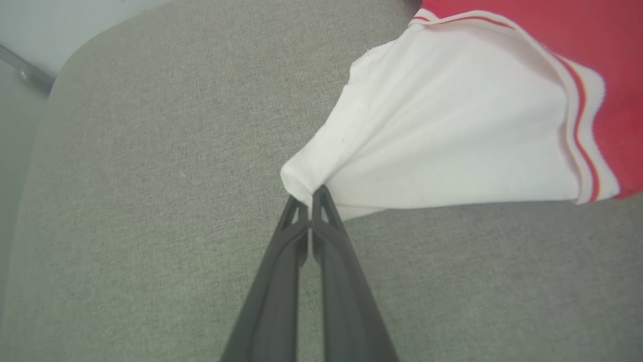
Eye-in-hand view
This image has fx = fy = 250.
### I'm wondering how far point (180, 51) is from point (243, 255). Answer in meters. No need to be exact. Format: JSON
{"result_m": 0.22}

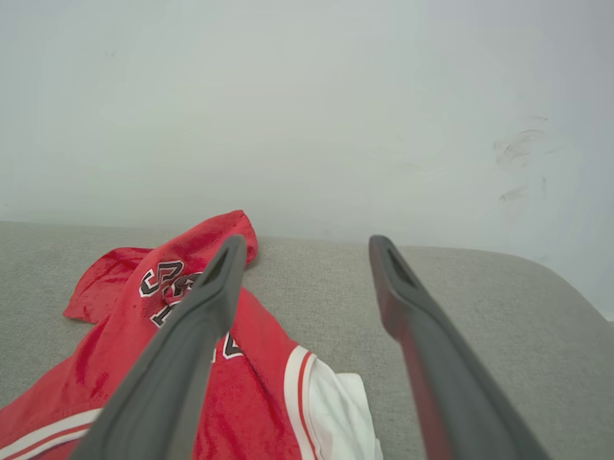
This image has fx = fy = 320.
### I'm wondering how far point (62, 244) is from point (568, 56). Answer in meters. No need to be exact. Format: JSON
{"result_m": 0.83}

